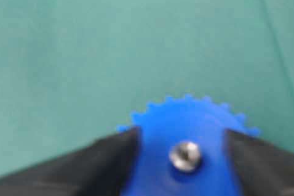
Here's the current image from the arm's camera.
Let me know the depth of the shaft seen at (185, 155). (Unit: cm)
The shaft seen at (185, 155) sits about 16.4 centimeters away.

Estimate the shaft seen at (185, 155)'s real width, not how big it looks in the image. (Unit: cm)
Probably around 1.3 centimeters.

